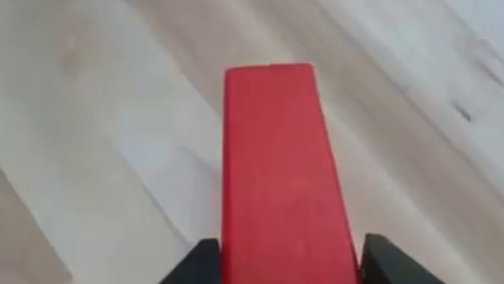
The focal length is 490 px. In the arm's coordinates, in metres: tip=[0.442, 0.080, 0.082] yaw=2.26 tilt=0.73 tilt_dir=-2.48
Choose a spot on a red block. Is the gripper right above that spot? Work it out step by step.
Red block: at (290, 266)
Where the gripper would land: (271, 263)
Error right in the image ~ 0.003 m
Error up in the image ~ -0.003 m
Image right, in the arm's axes = (cos(yaw), sin(yaw)) = (cos(2.26), sin(2.26)) = (-0.636, 0.772)
Image up, in the arm's axes = (-sin(yaw), cos(yaw)) = (-0.772, -0.636)
Move = error right * image right + error up * image up = 0.003 * (-0.636, 0.772) + (-0.003) * (-0.772, -0.636) = (0.000, 0.004) m
Goal = tip + move = (0.442, 0.080) + (0.000, 0.004) = (0.442, 0.084) m
Distance to move = sqrt(0.000**2 + 0.004**2) = 0.004 m
Lined up (within 0.02 m)? 0.004 < 0.02, so yes
